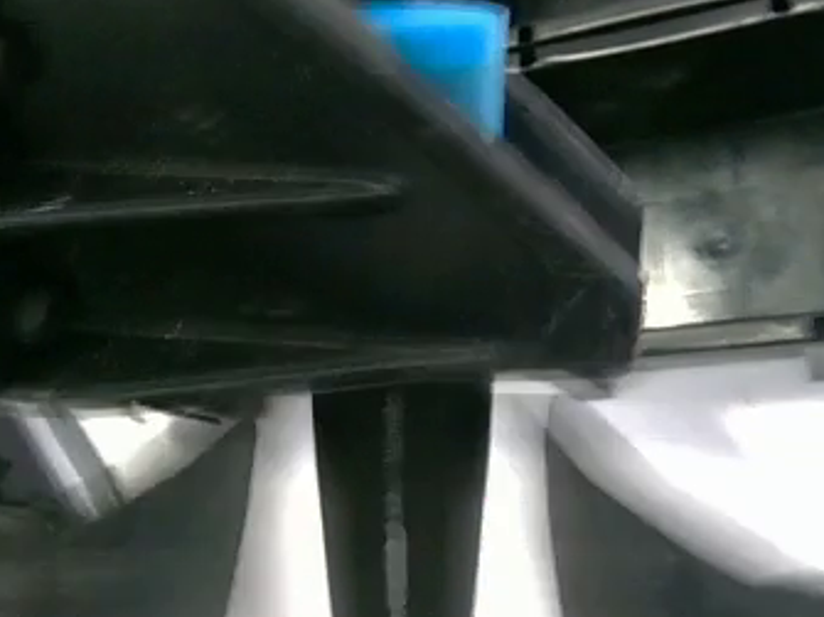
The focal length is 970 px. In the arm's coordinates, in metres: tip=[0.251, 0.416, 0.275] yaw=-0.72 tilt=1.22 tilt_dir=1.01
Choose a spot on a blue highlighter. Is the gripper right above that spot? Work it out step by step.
Blue highlighter: pixel (451, 43)
Going straight down, the gripper lands at: (394, 416)
Gap right in the picture ≈ 0.029 m
Gap up in the picture ≈ 0.032 m
Picture right, in the arm's axes = (cos(yaw), sin(yaw)) = (cos(-0.72), sin(-0.72)) = (0.752, -0.659)
Picture up, in the arm's axes = (-sin(yaw), cos(yaw)) = (0.659, 0.752)
Move = gap right × picture right + gap up × picture up = 0.029 × (0.752, -0.659) + 0.032 × (0.659, 0.752) = (0.043, 0.005) m
Goal = tip + move = (0.251, 0.416) + (0.043, 0.005) = (0.294, 0.421) m
Length of the move = √(0.043² + 0.005²) = 0.043 m
Lined up (within 0.02 m)? 0.043 ≥ 0.02, so no
